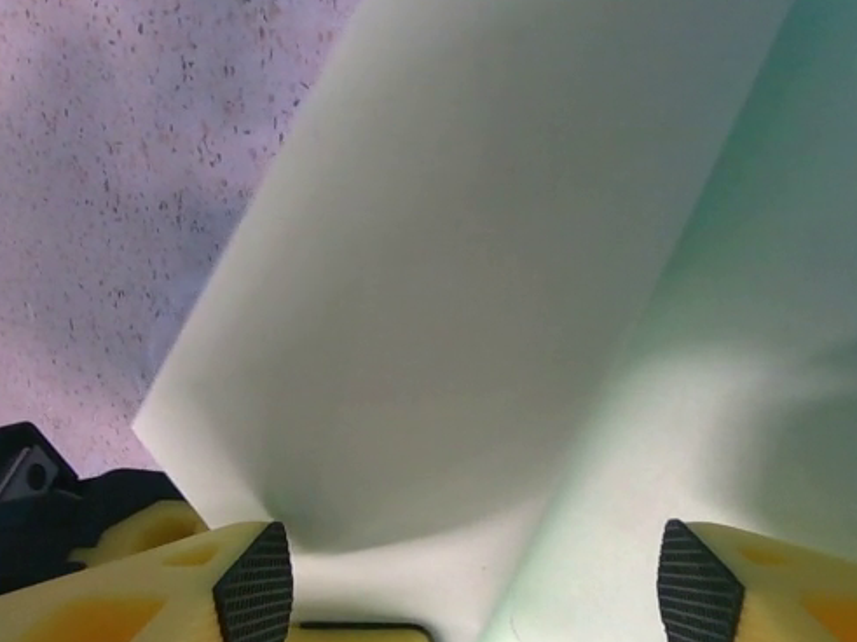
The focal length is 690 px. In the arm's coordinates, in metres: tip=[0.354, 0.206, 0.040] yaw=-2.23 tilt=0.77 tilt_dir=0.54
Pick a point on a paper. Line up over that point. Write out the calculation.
Paper: pixel (383, 374)
Where the gripper would land: (541, 513)
Gap right in the picture ≈ -0.016 m
Gap up in the picture ≈ 0.023 m
Picture right, in the arm's axes = (cos(yaw), sin(yaw)) = (cos(-2.23), sin(-2.23)) = (-0.612, -0.790)
Picture up, in the arm's axes = (-sin(yaw), cos(yaw)) = (0.790, -0.612)
Move = gap right * picture right + gap up * picture up = -0.016 * (-0.612, -0.790) + 0.023 * (0.790, -0.612) = (0.028, -0.001) m
Goal = tip + move = (0.354, 0.206) + (0.028, -0.001) = (0.382, 0.205) m
Distance to move = sqrt(0.028^2 + (-0.001)^2) = 0.028 m
Already lined up (within 0.02 m)? 0.028 >= 0.02, so no
